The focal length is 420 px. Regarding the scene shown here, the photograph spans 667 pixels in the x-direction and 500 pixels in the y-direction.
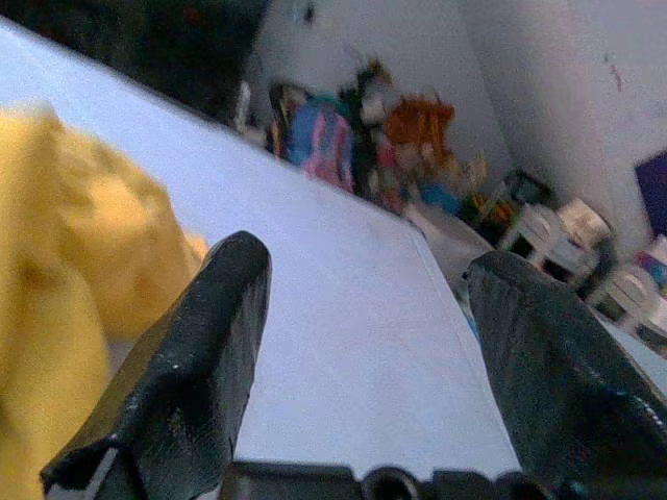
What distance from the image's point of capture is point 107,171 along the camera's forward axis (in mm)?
245

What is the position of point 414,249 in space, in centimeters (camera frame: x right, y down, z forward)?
(12.8, 0.6, 67.2)

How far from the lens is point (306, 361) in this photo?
30.5 cm

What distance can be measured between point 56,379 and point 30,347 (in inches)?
0.43

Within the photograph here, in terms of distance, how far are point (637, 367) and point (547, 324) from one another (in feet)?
0.04

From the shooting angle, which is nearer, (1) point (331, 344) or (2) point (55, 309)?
(2) point (55, 309)

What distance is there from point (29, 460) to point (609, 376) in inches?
5.03

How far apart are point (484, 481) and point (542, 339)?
0.03 metres

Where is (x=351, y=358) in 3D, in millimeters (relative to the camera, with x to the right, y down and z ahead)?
(15, 89, 337)

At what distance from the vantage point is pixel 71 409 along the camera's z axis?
11.5 cm

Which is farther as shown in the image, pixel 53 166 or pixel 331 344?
pixel 331 344

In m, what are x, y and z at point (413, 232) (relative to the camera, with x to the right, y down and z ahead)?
(0.140, -0.022, 0.746)

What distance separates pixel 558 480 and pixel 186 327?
61 millimetres

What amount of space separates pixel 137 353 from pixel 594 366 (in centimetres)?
6.6

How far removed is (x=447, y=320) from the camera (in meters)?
0.50

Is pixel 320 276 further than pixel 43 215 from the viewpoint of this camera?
Yes

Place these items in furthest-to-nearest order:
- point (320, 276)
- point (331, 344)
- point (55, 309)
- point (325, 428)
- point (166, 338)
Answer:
1. point (320, 276)
2. point (331, 344)
3. point (325, 428)
4. point (55, 309)
5. point (166, 338)

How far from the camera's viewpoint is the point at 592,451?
0.06 meters

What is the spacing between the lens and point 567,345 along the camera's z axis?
2.58 inches

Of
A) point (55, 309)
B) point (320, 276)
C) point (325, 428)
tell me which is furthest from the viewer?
point (320, 276)

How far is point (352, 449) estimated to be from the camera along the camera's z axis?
256 millimetres

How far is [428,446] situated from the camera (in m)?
0.29

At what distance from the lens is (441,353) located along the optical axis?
0.42 m
